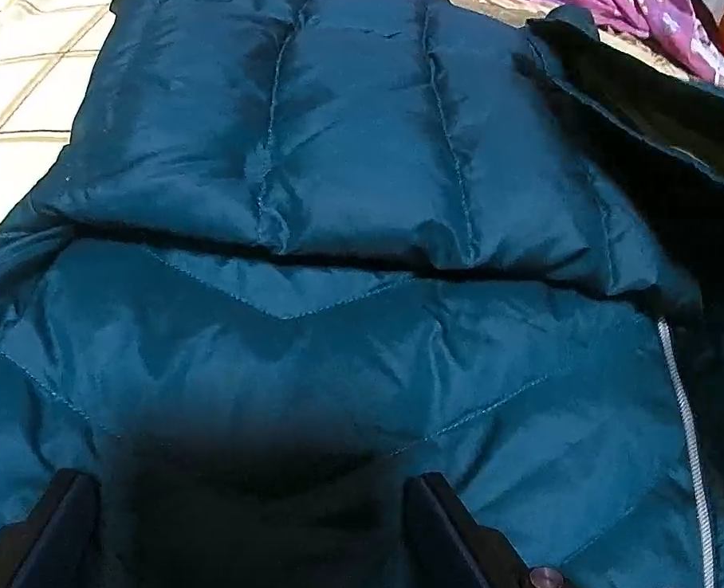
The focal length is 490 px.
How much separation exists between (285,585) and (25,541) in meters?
0.059

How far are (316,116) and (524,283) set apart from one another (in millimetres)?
90

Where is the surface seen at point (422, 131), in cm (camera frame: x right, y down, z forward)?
(2.3, -5.8, 16.8)

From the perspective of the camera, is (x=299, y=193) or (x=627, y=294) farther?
(x=627, y=294)

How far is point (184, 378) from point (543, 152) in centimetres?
14.9

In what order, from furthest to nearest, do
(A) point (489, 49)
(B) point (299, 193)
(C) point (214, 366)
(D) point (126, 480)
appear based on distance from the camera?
(A) point (489, 49)
(B) point (299, 193)
(C) point (214, 366)
(D) point (126, 480)

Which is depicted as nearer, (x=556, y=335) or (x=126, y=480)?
(x=126, y=480)

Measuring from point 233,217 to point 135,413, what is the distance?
63 mm

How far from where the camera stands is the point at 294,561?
101 millimetres

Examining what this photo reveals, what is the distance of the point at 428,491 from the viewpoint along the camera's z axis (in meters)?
0.102

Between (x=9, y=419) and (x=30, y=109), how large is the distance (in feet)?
0.661

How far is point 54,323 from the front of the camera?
0.118 meters

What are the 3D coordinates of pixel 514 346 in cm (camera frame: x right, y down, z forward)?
(4.8, 1.5, 14.9)

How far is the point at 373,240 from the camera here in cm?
14.6

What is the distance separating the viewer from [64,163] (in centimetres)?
13.9

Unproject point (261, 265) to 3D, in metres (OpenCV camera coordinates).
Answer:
(-0.030, -0.009, 0.148)

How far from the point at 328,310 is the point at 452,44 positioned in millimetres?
151

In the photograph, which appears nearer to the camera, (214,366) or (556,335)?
(214,366)

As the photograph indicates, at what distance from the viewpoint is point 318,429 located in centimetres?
12.1

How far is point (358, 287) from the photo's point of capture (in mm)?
152

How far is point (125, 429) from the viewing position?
10.9 cm

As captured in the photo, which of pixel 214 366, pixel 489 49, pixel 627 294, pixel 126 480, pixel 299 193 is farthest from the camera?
pixel 489 49

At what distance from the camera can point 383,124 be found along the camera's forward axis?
16.5cm
